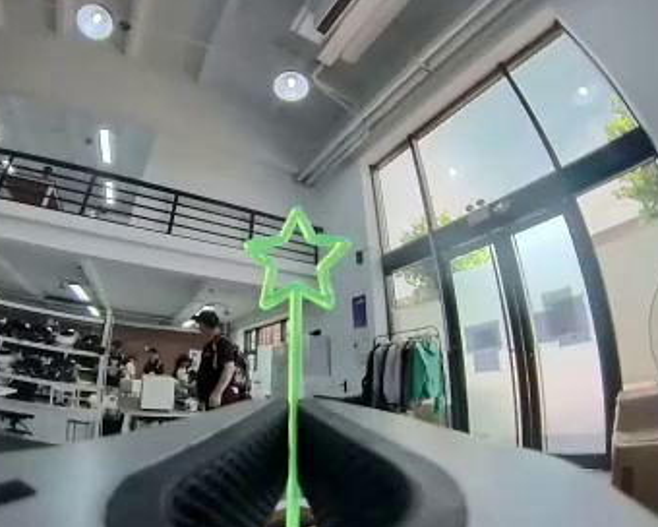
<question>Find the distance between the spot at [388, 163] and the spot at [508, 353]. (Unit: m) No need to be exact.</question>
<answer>Estimated: 3.6 m.</answer>
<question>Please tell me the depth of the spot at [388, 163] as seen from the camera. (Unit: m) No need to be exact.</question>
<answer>I'd estimate 5.1 m.</answer>
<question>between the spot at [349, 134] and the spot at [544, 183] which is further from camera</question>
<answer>the spot at [349, 134]</answer>
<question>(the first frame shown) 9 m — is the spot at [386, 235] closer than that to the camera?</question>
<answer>yes</answer>
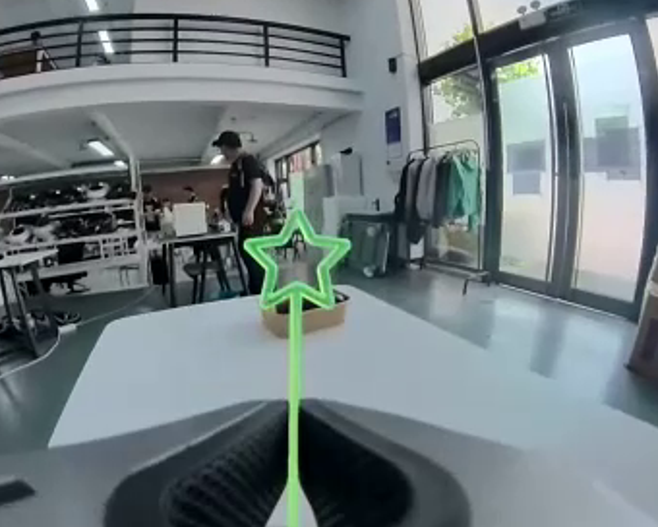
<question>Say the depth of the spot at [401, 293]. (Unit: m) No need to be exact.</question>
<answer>The camera is 3.2 m from the spot at [401, 293].</answer>
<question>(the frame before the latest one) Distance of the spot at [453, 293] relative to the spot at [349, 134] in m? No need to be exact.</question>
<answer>Roughly 3.2 m.</answer>
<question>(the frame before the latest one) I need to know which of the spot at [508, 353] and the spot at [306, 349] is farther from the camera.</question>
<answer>The spot at [306, 349] lies farther out.</answer>
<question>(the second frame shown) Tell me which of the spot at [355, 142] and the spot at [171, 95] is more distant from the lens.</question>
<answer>The farther one is the spot at [355, 142].</answer>
